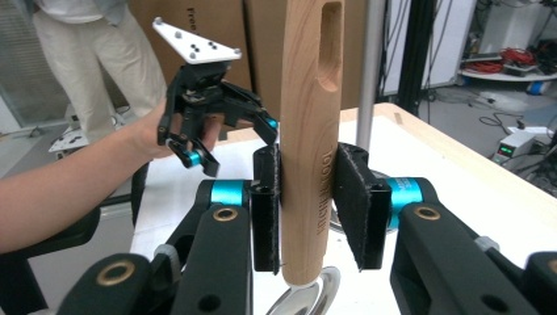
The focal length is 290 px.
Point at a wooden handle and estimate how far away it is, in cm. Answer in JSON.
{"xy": [311, 57], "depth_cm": 8.1}
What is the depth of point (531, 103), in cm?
204.8
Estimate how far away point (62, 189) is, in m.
0.357
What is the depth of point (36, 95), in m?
2.183
